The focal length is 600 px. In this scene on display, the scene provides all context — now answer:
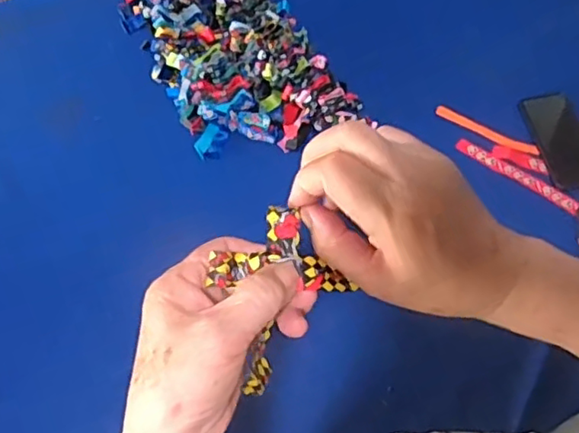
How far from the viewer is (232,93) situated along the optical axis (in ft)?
3.04

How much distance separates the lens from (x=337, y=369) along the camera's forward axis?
0.79m

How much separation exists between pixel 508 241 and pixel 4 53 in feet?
3.03

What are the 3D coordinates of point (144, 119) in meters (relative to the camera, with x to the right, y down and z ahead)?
(-0.228, -0.153, 0.939)

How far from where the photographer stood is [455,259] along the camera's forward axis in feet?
1.07

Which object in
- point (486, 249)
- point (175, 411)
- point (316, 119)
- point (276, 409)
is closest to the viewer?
point (175, 411)

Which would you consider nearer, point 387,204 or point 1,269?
point 387,204

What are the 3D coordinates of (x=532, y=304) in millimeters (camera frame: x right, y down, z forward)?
(141, 51, 347)

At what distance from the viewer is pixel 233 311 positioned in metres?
0.31

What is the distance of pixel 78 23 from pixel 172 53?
8.34 inches

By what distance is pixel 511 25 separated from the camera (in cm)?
108.2

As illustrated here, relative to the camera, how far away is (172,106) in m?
0.94

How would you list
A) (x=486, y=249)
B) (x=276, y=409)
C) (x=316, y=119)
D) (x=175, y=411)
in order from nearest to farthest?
(x=175, y=411) → (x=486, y=249) → (x=276, y=409) → (x=316, y=119)

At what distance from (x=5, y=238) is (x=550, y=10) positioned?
3.122 ft

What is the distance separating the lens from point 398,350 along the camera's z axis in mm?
799

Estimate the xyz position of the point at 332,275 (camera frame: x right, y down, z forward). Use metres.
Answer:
(0.026, 0.036, 0.366)

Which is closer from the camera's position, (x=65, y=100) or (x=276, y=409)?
(x=276, y=409)

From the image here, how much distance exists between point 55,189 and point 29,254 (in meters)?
0.10

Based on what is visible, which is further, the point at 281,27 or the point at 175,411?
the point at 281,27

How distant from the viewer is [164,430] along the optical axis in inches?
12.01

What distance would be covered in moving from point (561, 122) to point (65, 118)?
77.8cm

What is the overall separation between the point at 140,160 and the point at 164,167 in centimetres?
4.1

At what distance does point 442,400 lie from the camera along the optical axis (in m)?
0.79
